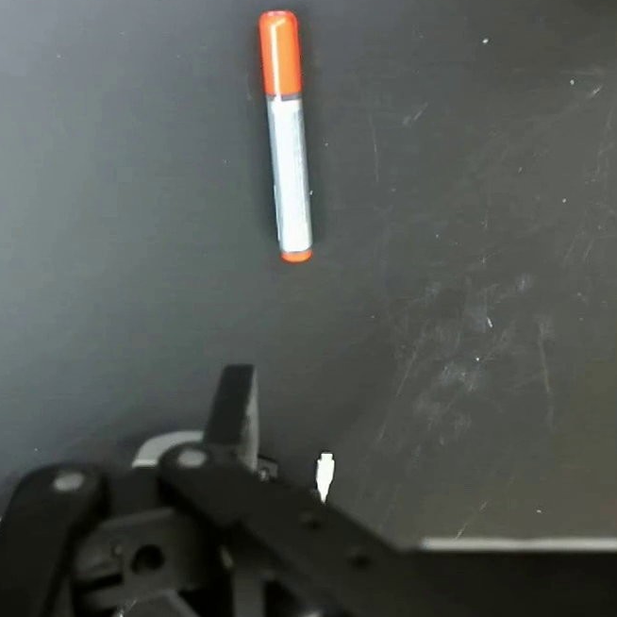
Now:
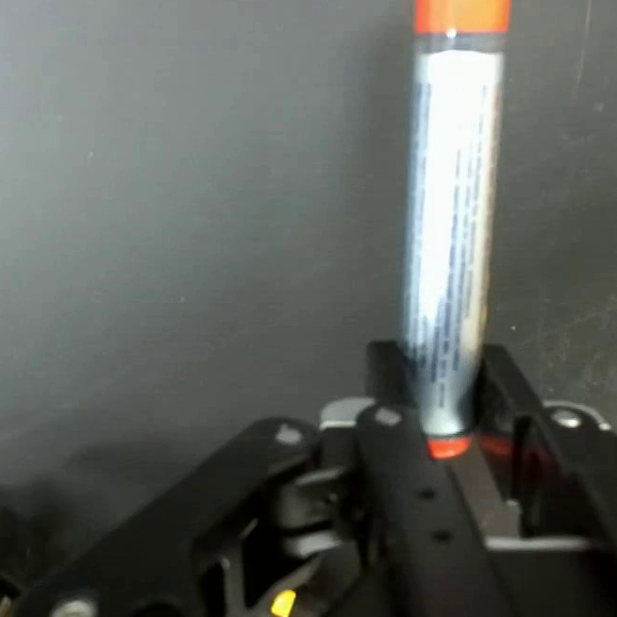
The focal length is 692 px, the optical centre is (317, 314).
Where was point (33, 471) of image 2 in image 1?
[95, 458]
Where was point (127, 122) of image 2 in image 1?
[121, 251]
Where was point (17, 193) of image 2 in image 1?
[62, 302]
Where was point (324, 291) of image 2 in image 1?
[255, 319]
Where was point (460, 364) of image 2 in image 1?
moved
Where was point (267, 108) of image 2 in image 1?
[202, 229]
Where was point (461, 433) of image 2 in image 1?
moved
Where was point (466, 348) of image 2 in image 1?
moved
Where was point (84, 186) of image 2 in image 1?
[101, 290]
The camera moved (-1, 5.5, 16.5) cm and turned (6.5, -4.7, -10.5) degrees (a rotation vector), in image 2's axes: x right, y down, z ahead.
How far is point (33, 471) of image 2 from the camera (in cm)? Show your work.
Match in image 1: (95, 458)
Lens distortion: small
Without the rotation = (95, 458) rotated by (-6.5, 4.7, 10.5) degrees = (121, 499)
Disparity in x = 121 − 33 = 88 px
Pixels from centre = 121 − 317 = -196 px
Depth = (focal length × move right − pixels from centre × move ahead) ÷ disparity = (692 × (-1) − (-196) × 16.5) ÷ 88 = (-692 − (-3234)) ÷ 88 = 2542 ÷ 88 = 28.9 cm
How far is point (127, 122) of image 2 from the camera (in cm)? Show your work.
Match in image 1: (121, 251)
Lens distortion: small
Without the rotation = (121, 251) rotated by (-6.5, 4.7, 10.5) degrees = (189, 301)
Disparity in y = 301 − 122 = 179 px
Pixels from centre = 301 − 314 = -13 px
Depth = (focal length × move down − pixels from centre × move ahead) ÷ disparity = (692 × 5.5 − (-13) × 16.5) ÷ 179 = (3806 − (-214.5)) ÷ 179 = 4020.5 ÷ 179 = 22.5 cm
